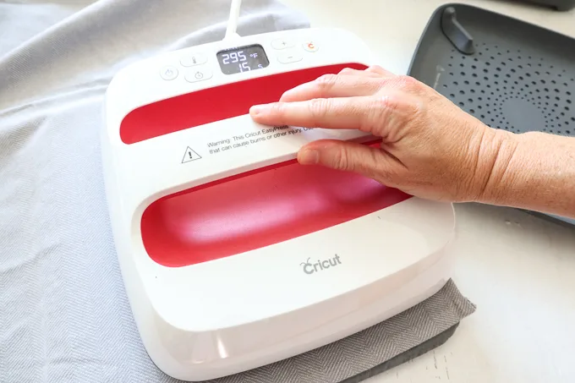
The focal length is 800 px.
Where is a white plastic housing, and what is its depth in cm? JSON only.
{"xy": [269, 275], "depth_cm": 57.1}
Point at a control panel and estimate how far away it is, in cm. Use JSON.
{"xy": [238, 58], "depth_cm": 65.5}
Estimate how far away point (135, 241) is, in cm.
57.4
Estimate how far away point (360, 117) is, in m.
0.596
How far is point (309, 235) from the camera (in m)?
0.593
